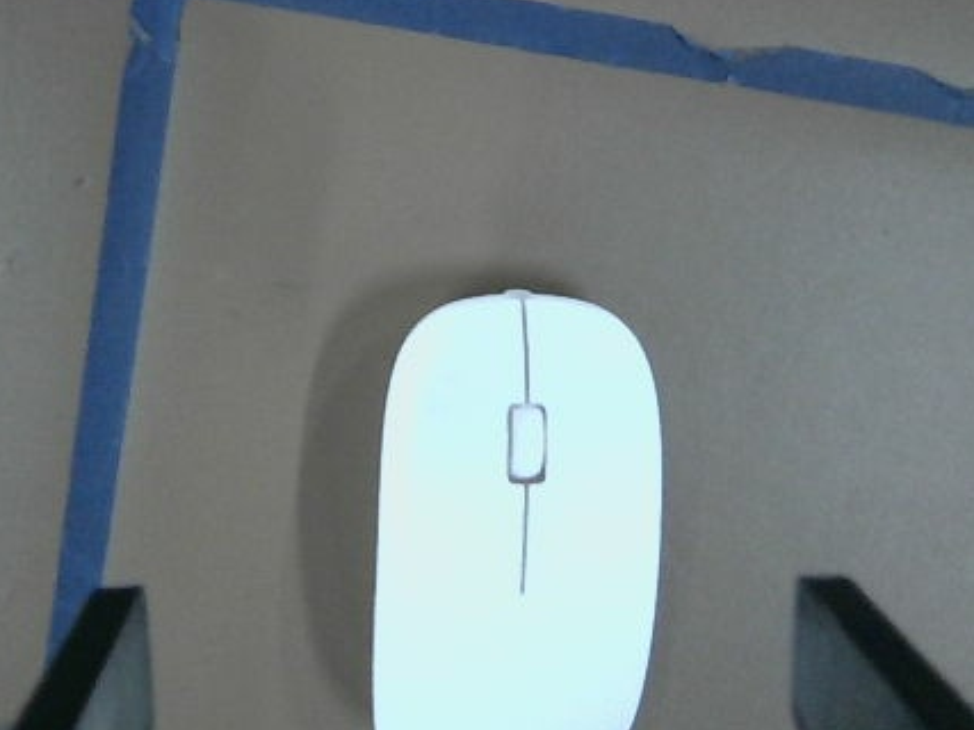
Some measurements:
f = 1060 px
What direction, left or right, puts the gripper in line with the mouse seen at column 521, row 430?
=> Right.
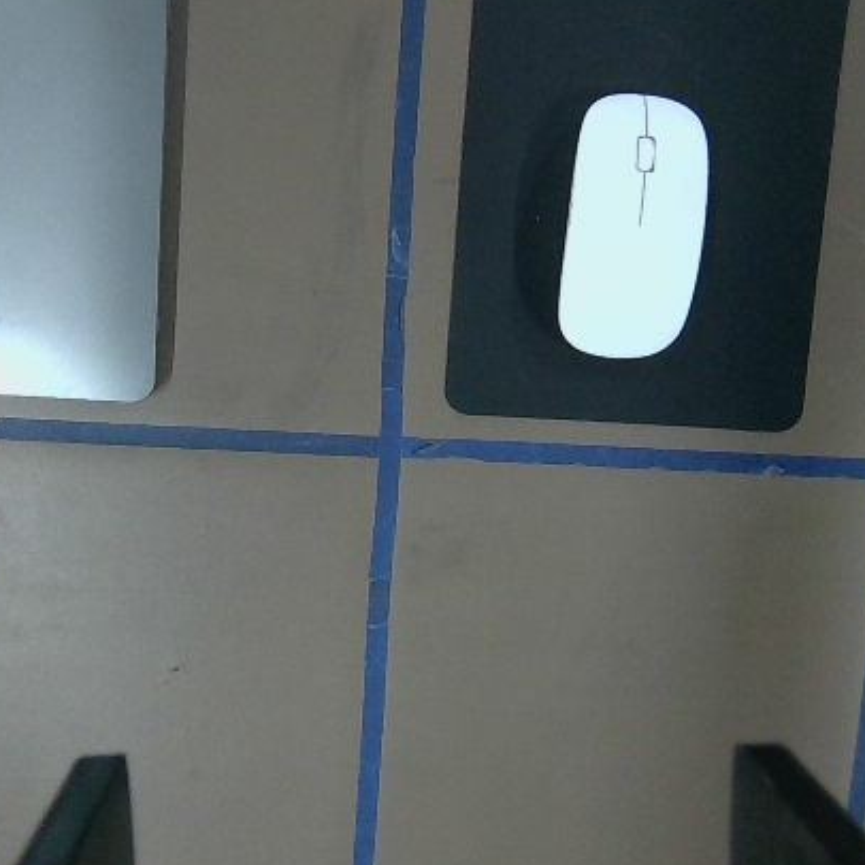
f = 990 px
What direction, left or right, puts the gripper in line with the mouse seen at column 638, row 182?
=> Right.
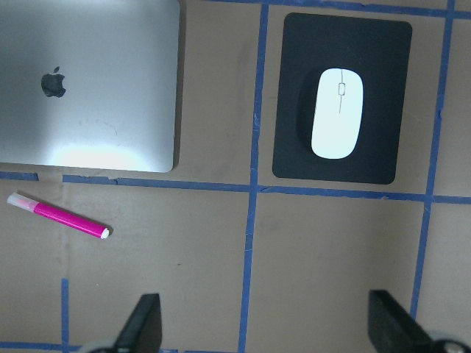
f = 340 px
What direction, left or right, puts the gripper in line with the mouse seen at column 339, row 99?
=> Right.
